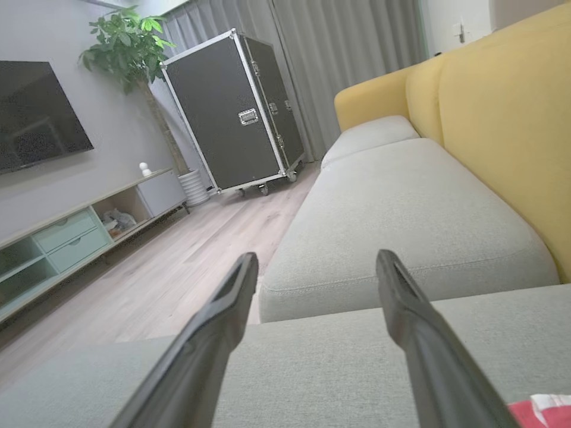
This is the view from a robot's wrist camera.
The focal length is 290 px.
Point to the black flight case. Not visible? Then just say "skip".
<235, 113>

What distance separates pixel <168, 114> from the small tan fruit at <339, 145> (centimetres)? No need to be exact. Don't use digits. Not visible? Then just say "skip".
skip

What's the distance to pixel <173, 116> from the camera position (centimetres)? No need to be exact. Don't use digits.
three hundred seventy-three centimetres

